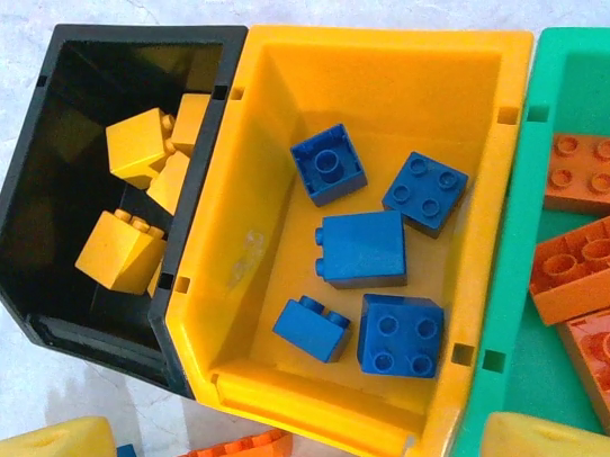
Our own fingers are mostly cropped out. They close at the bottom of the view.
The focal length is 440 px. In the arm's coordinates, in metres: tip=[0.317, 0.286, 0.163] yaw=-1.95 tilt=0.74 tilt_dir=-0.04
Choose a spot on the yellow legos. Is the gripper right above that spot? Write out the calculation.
Yellow legos: at (120, 250)
Where the gripper would land: (368, 403)
Gap right in the image ≈ -0.139 m
Gap up in the image ≈ 0.084 m
Image right, in the arm's axes = (cos(yaw), sin(yaw)) = (cos(-1.95), sin(-1.95)) = (-0.370, -0.929)
Image up, in the arm's axes = (-sin(yaw), cos(yaw)) = (0.929, -0.370)
Move = gap right · image right + gap up · image up = -0.139 · (-0.370, -0.929) + 0.084 · (0.929, -0.370) = (0.129, 0.098) m
Target = tip + move = (0.317, 0.286) + (0.129, 0.098) = (0.446, 0.384) m
Length of the move = √(0.129² + 0.098²) = 0.162 m
Lined up (within 0.02 m)? 0.162 ≥ 0.02, so no
